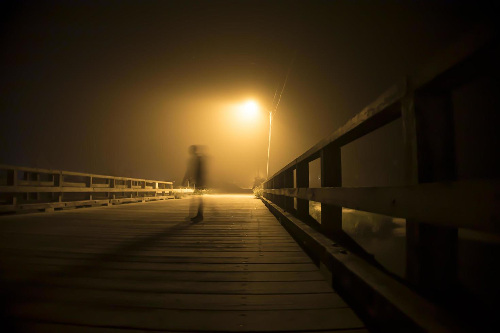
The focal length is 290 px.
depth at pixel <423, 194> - 1.3 meters.
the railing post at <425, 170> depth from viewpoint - 1.4 meters.
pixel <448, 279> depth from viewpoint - 1.5 meters.
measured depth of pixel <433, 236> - 1.4 meters.
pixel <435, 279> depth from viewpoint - 1.5 meters.
